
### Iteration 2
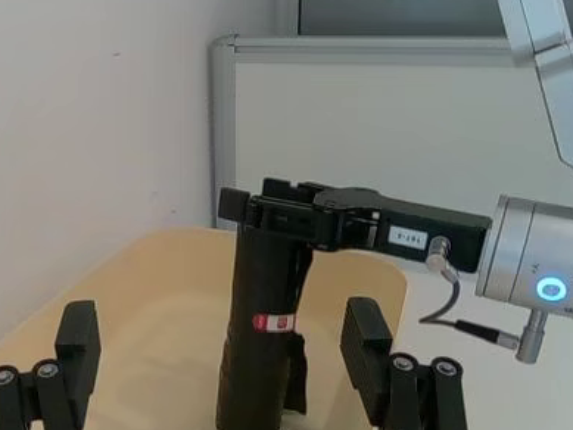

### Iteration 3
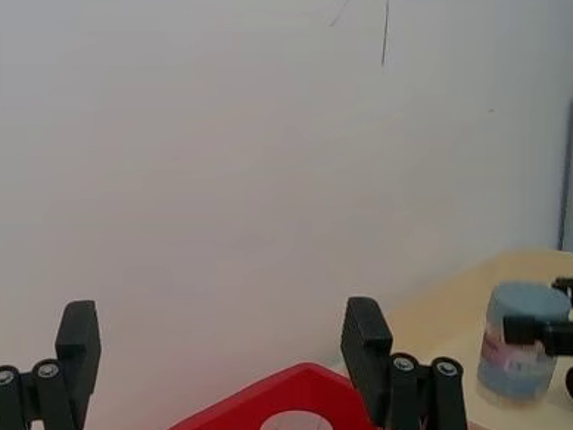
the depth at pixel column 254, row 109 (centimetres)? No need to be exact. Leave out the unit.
53

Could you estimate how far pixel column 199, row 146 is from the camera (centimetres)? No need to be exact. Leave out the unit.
49

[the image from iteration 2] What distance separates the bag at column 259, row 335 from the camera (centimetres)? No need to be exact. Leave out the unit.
34

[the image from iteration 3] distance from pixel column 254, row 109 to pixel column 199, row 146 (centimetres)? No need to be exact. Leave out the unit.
7

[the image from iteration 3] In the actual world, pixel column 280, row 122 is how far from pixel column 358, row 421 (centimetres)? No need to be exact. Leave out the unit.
27

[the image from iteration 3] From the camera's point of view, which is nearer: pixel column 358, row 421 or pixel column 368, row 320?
pixel column 368, row 320

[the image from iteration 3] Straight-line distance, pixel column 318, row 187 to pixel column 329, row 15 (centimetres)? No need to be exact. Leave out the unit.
16

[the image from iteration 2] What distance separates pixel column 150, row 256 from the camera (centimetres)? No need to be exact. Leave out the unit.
54

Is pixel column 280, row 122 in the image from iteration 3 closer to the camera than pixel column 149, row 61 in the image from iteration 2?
Yep

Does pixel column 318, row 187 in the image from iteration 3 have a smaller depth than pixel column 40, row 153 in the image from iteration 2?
Nope

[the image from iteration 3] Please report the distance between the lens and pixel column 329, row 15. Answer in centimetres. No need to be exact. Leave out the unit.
58

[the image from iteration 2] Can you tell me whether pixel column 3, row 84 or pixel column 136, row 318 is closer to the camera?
pixel column 3, row 84

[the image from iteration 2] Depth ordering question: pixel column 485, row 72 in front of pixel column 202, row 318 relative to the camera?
Nope

